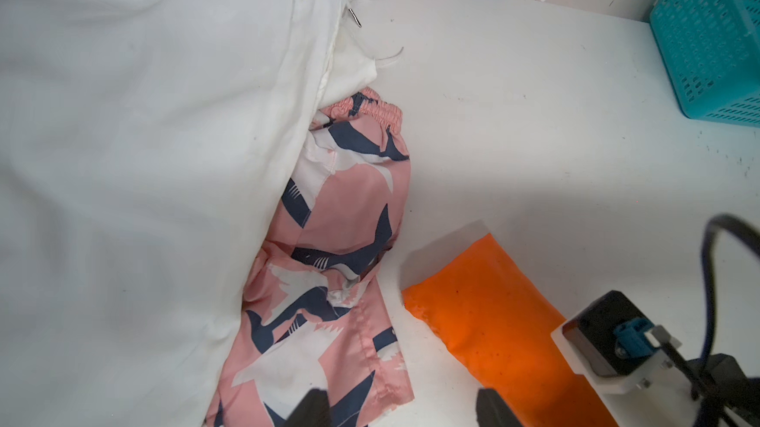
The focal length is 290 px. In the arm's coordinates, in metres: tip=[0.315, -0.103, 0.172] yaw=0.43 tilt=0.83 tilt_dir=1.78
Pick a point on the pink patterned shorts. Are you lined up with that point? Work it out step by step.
Pink patterned shorts: at (336, 252)
Going straight down, the gripper lands at: (365, 370)
Error right in the image ≈ -0.028 m
Error up in the image ≈ 0.085 m
Image right, in the arm's axes = (cos(yaw), sin(yaw)) = (cos(0.43), sin(0.43)) = (0.909, 0.417)
Image up, in the arm's axes = (-sin(yaw), cos(yaw)) = (-0.417, 0.909)
Move = error right · image right + error up · image up = -0.028 · (0.909, 0.417) + 0.085 · (-0.417, 0.909) = (-0.061, 0.066) m
New position = tip + move = (0.315, -0.103) + (-0.061, 0.066) = (0.254, -0.037) m
Distance to move = √((-0.061)² + 0.066²) = 0.090 m
Lined up (within 0.02 m)? 0.090 ≥ 0.02, so no
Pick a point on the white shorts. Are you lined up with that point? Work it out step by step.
White shorts: at (130, 206)
Going straight down, the gripper lands at: (365, 370)
Error right in the image ≈ -0.169 m
Error up in the image ≈ 0.103 m
Image right, in the arm's axes = (cos(yaw), sin(yaw)) = (cos(0.43), sin(0.43)) = (0.909, 0.417)
Image up, in the arm's axes = (-sin(yaw), cos(yaw)) = (-0.417, 0.909)
Move = error right · image right + error up · image up = -0.169 · (0.909, 0.417) + 0.103 · (-0.417, 0.909) = (-0.197, 0.023) m
New position = tip + move = (0.315, -0.103) + (-0.197, 0.023) = (0.118, -0.080) m
Distance to move = √((-0.197)² + 0.023²) = 0.198 m
Lined up (within 0.02 m)? 0.198 ≥ 0.02, so no
